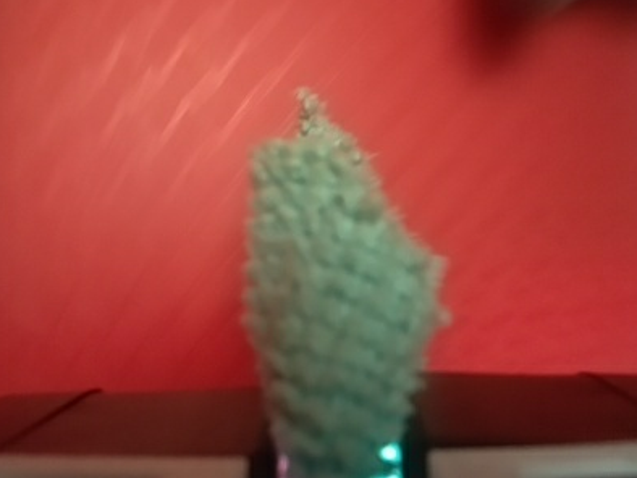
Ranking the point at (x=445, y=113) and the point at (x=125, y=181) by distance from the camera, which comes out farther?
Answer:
point at (x=445, y=113)
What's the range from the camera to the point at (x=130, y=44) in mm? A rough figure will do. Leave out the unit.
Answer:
114
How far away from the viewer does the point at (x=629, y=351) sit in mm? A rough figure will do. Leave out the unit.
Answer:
146
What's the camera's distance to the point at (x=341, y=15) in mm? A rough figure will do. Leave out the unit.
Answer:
127
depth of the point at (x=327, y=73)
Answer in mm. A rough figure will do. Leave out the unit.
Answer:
127
